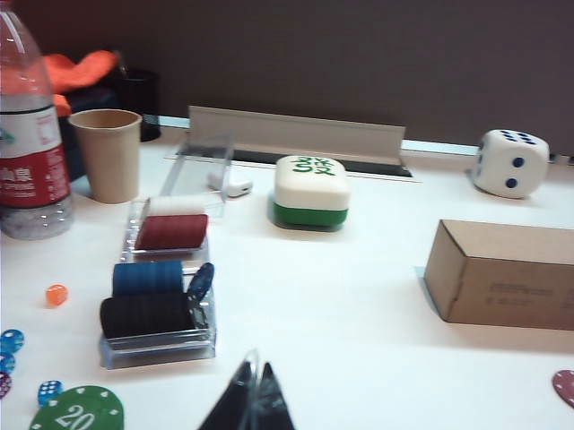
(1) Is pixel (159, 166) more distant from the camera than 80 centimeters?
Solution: no
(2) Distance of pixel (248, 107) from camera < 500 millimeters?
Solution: no
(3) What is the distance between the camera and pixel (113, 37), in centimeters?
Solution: 66.5 centimeters or so.
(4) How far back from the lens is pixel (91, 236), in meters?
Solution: Depth: 0.419 meters.
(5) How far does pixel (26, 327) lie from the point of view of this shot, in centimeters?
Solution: It's about 30.5 centimeters away.
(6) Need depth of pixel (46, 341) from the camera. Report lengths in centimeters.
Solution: It's roughly 29.6 centimeters from the lens.
